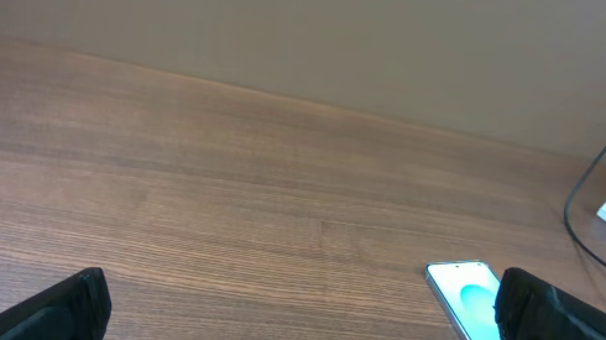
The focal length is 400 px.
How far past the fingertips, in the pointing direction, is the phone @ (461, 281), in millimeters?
Approx. 193 mm
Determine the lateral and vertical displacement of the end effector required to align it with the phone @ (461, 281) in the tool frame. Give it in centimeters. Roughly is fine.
Right by 14 cm, down by 19 cm
